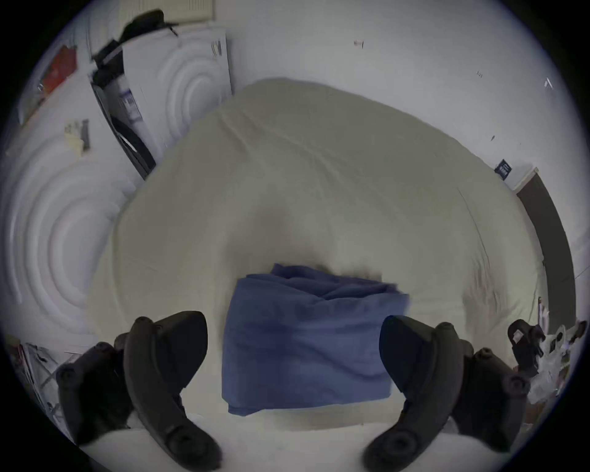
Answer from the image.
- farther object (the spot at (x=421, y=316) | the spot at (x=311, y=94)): The spot at (x=311, y=94).
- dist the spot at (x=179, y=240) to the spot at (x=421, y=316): 42.4 centimetres.
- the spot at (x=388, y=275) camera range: 25.1 centimetres.
